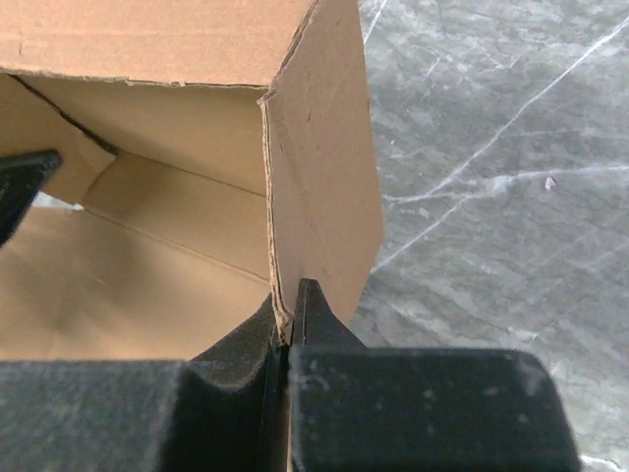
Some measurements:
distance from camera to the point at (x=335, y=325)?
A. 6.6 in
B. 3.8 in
B.
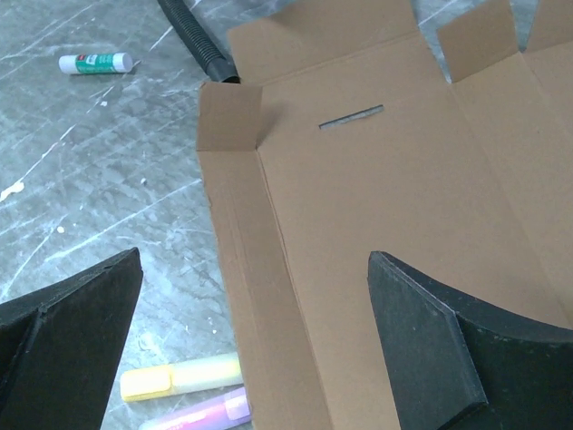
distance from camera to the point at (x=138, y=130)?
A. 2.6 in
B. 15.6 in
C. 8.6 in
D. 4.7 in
B.
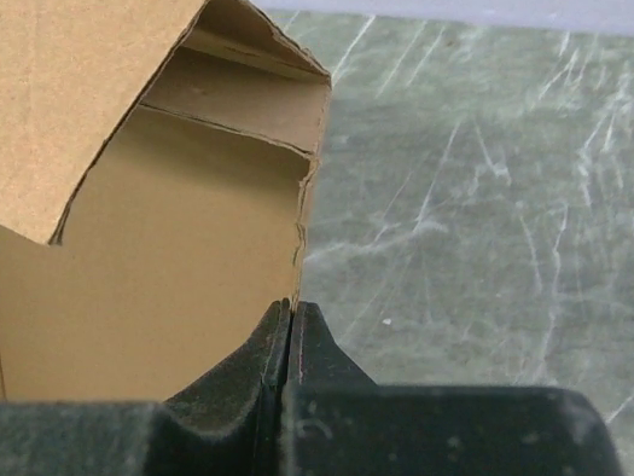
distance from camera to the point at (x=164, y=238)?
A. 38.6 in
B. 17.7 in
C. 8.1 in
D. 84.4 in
C.
